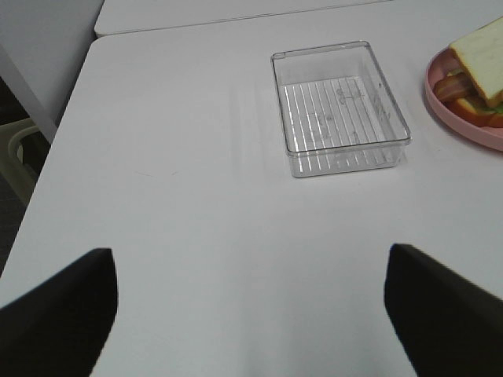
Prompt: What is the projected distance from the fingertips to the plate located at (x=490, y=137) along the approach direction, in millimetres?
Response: 307

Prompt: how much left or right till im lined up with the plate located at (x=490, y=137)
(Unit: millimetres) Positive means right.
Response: 266

